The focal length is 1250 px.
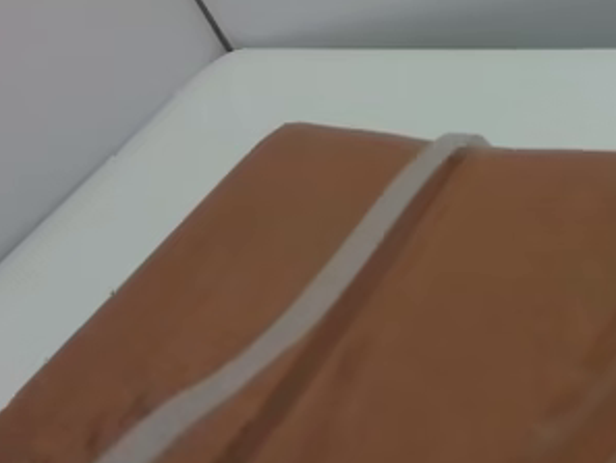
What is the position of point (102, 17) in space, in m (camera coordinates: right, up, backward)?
(-0.140, 0.146, -0.856)

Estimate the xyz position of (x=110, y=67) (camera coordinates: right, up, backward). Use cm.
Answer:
(-13.6, 11.3, -86.4)

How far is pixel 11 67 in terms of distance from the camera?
0.817 m

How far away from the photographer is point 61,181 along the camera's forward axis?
848 millimetres

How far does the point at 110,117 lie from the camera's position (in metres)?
0.868

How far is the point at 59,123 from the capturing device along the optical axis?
842 millimetres

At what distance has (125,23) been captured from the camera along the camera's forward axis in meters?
0.868

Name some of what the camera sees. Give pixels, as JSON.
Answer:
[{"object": "box", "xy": [579, 389]}]

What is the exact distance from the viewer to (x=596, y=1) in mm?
705

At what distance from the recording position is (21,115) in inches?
32.48

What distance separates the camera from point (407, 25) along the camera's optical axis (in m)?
0.796
